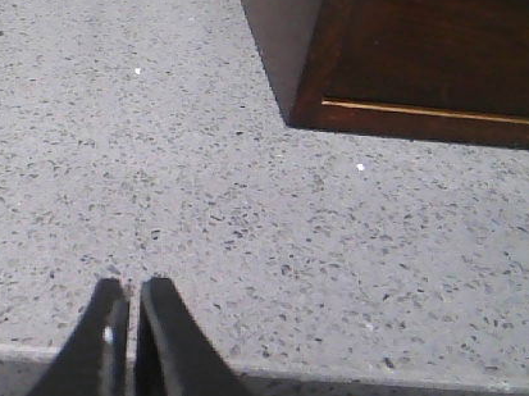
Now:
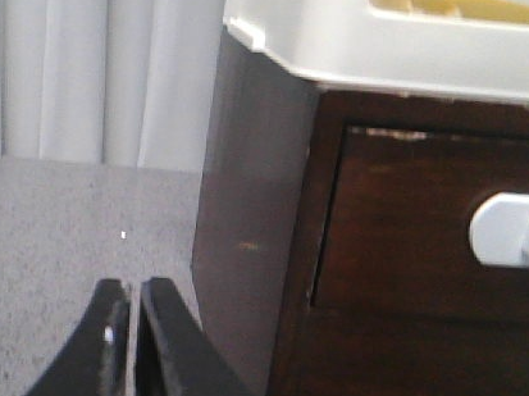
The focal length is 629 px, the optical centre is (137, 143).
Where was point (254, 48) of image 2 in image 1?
out of view
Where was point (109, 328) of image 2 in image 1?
on the gripper
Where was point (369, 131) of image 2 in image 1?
out of view
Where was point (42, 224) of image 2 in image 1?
out of view
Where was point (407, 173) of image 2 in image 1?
out of view
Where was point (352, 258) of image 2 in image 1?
out of view
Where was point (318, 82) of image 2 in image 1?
out of view
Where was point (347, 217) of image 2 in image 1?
out of view
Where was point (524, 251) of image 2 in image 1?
out of view
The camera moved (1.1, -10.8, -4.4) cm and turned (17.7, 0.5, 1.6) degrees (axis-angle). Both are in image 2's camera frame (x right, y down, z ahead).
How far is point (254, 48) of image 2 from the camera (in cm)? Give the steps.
In image 1: out of view, so can't triangulate
Estimated depth ≈ 32.4 cm
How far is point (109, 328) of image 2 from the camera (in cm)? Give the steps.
In image 1: it moves with the camera, so can't triangulate
Estimated depth ≈ 9.1 cm
